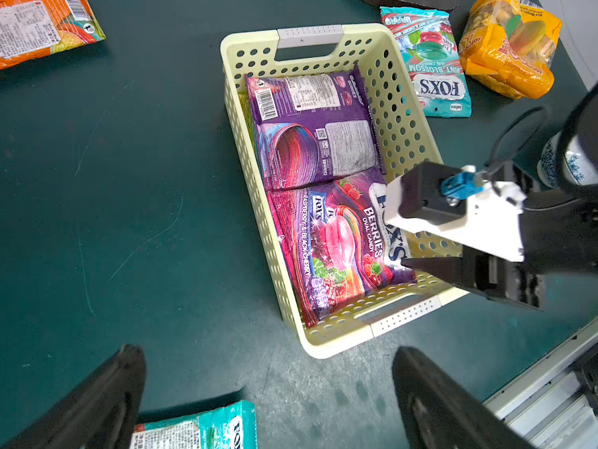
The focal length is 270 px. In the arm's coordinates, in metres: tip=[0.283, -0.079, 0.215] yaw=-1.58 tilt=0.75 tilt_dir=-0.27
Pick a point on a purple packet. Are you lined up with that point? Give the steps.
Purple packet: at (313, 132)
Going straight down, the gripper lands at: (225, 309)
Offset right in the image ≈ 0.087 m
Offset up in the image ≈ 0.180 m
Image right, in the arm's axes = (cos(yaw), sin(yaw)) = (cos(-1.58), sin(-1.58)) = (-0.009, -1.000)
Image up, in the arm's axes = (-sin(yaw), cos(yaw)) = (1.000, -0.009)
Move = offset right × image right + offset up × image up = 0.087 × (-0.009, -1.000) + 0.180 × (1.000, -0.009) = (0.179, -0.089) m
New position = tip + move = (0.283, -0.079) + (0.179, -0.089) = (0.462, -0.168) m
Distance to move = √(0.179² + (-0.089)²) = 0.200 m
Lined up (within 0.02 m)? 0.200 ≥ 0.02, so no
